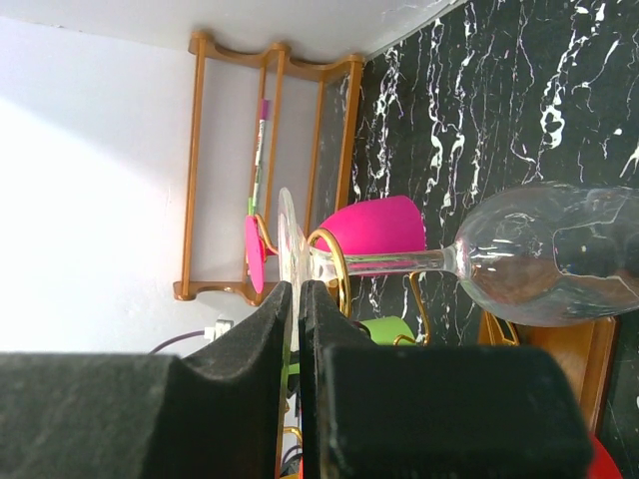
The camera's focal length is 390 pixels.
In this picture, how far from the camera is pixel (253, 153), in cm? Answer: I'd say 85.7 centimeters.
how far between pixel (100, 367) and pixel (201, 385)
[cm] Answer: Somewhere around 1.2 centimeters.
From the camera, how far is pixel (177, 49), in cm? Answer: 77.4 centimeters.
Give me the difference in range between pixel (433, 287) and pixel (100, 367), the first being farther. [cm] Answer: About 50.8 centimeters further away.
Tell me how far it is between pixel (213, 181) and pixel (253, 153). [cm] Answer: Around 10.6 centimeters.
